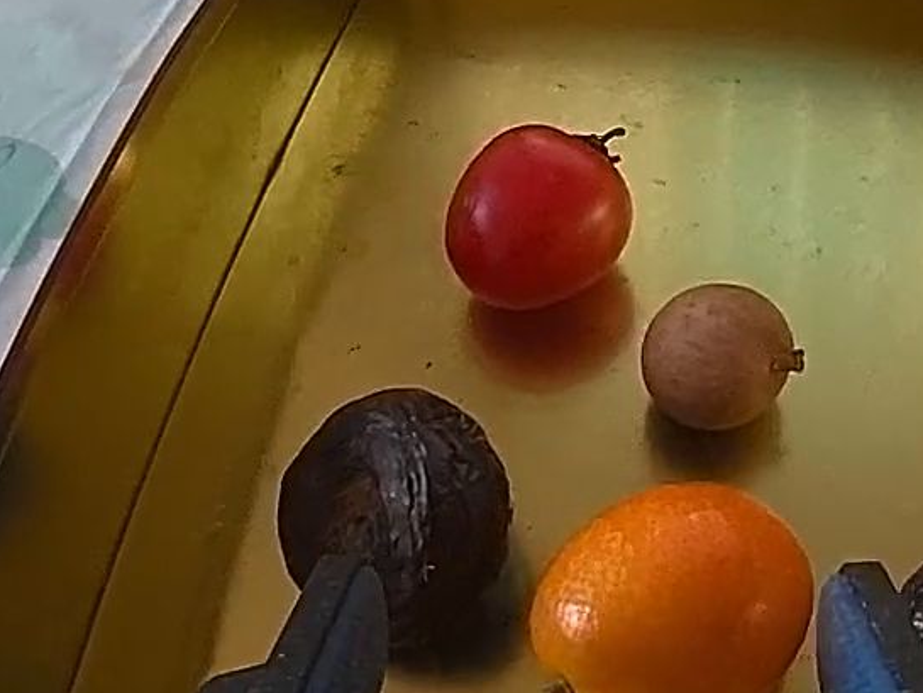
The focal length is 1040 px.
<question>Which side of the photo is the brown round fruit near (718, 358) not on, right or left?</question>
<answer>left</answer>
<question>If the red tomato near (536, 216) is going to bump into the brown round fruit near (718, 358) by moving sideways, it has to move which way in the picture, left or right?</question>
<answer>right</answer>
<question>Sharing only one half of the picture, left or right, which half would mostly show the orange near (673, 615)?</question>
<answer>right</answer>
